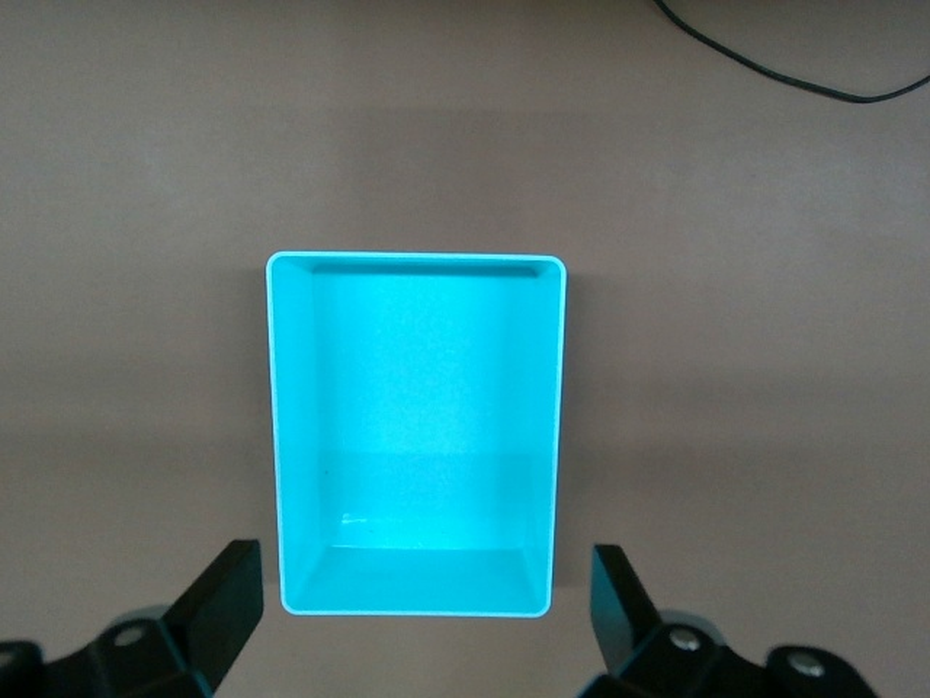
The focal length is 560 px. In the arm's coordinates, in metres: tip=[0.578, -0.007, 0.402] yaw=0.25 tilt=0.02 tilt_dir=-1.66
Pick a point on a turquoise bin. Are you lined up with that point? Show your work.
Turquoise bin: at (417, 362)
Going straight down, the gripper lands at: (457, 355)
Offset right in the picture ~ -0.039 m
Offset up in the picture ~ -0.007 m
Picture right, in the arm's axes = (cos(yaw), sin(yaw)) = (cos(0.25), sin(0.25)) = (0.969, 0.247)
Picture up, in the arm's axes = (-sin(yaw), cos(yaw)) = (-0.247, 0.969)
Move = offset right * picture right + offset up * picture up = -0.039 * (0.969, 0.247) + (-0.007) * (-0.247, 0.969) = (-0.036, -0.016) m
Target = tip + move = (0.578, -0.007) + (-0.036, -0.016) = (0.542, -0.023) m
Length of the move = sqrt((-0.036)**2 + (-0.016)**2) = 0.039 m
Lined up (within 0.02 m)? 0.039 >= 0.02, so no
